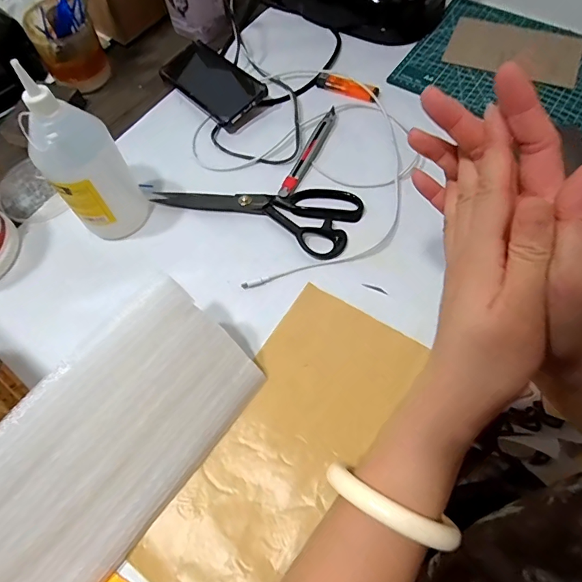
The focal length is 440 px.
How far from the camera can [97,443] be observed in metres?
0.337

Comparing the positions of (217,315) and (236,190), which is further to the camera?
(236,190)

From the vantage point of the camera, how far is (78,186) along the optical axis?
1.394 feet

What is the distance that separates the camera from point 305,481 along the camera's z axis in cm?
38.2

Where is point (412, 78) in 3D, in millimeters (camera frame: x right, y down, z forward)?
(167, -290, 596)

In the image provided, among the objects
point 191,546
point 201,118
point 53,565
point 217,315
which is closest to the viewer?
point 53,565

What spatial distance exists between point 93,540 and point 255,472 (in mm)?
138

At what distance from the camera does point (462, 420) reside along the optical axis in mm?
222

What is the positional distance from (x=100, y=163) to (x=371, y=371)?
1.104ft

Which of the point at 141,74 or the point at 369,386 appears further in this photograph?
the point at 141,74

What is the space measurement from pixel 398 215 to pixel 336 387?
204mm

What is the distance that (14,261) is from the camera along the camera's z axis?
1.642 ft

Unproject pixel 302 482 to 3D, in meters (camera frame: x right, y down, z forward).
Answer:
(0.010, 0.168, 0.381)

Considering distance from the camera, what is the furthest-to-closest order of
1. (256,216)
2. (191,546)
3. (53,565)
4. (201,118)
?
1. (201,118)
2. (256,216)
3. (191,546)
4. (53,565)

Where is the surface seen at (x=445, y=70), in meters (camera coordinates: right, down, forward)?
(0.214, -0.305, 0.602)

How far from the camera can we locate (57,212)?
0.527 metres

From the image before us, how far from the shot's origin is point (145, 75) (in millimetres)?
634

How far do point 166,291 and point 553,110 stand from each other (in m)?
0.549

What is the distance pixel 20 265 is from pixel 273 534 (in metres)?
0.400

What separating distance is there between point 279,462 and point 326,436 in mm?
48

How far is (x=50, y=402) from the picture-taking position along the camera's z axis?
0.311 metres

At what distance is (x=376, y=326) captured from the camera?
44.3 cm
